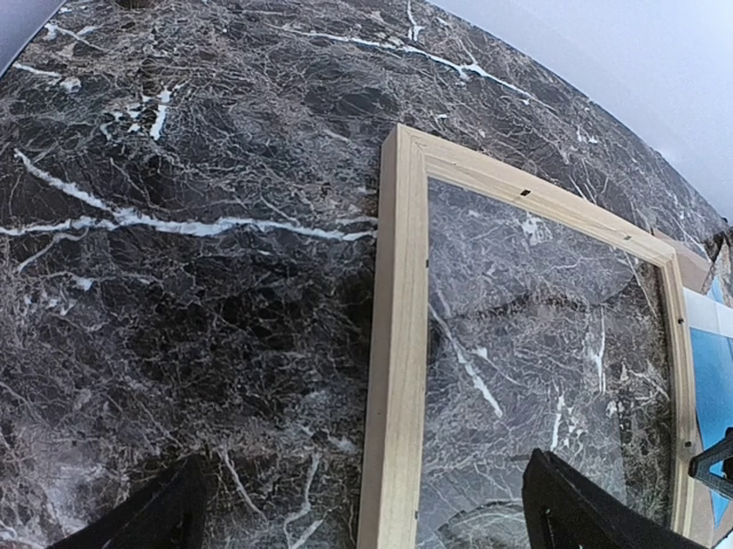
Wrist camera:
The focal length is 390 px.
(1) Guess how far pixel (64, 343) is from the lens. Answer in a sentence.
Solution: From where the picture was taken, pixel (64, 343) is about 147 mm away.
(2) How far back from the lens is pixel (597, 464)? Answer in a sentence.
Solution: Relative to the camera, pixel (597, 464) sits at a depth of 234 mm.
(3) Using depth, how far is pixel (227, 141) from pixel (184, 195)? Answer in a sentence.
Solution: The 3D distance between pixel (227, 141) and pixel (184, 195) comes to 42 mm.
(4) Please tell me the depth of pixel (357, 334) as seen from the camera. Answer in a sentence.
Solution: Pixel (357, 334) sits 201 mm from the camera.
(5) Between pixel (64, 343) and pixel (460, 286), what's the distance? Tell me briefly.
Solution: Straight-line distance, pixel (64, 343) to pixel (460, 286): 220 mm.
